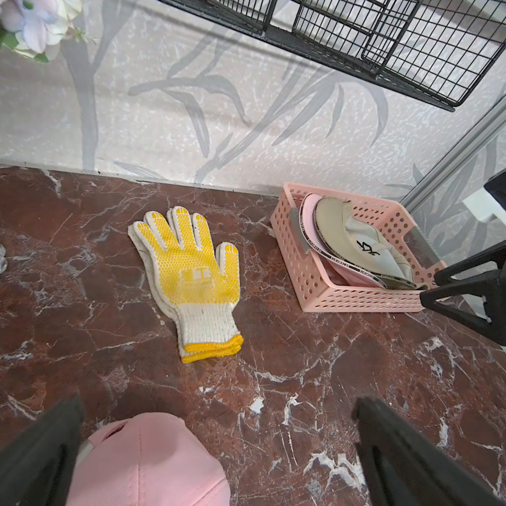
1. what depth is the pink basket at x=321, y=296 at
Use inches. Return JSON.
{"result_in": 16.0}
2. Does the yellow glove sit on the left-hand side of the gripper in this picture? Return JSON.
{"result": true}
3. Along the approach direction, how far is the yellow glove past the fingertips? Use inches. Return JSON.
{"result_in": 11.1}
